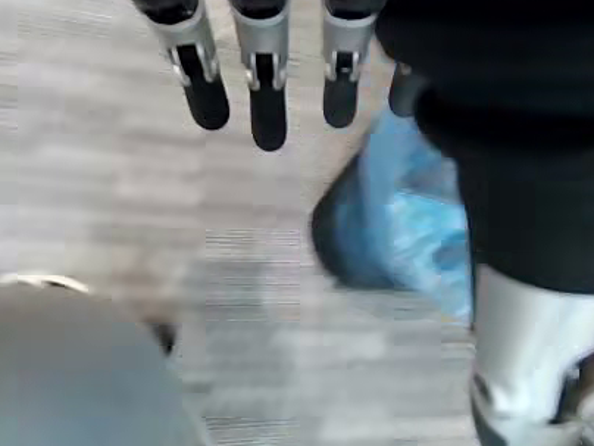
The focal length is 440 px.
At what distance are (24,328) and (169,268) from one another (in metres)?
0.467

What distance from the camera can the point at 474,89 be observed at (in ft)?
0.174

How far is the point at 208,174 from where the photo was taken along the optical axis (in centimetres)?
64.3

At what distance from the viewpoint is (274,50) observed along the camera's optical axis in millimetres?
141

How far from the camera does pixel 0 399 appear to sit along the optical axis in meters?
0.116

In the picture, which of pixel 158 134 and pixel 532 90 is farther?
pixel 158 134

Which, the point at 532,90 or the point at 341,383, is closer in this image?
the point at 532,90

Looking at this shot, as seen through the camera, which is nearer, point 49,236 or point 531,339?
point 531,339

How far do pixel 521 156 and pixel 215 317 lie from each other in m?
0.578

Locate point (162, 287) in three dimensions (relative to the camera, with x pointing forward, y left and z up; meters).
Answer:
(0.588, 0.175, -0.085)

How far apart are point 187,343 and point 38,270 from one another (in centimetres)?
20.1

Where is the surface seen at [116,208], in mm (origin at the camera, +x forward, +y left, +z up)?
(599, 238, 19)

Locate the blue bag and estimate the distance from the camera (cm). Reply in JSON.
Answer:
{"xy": [412, 220], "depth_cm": 37.3}

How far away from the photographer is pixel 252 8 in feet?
0.383

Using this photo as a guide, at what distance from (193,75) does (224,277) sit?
0.485m

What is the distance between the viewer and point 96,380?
147 mm

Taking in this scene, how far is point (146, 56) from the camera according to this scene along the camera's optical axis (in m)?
0.662

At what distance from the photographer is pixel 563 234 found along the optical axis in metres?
0.057
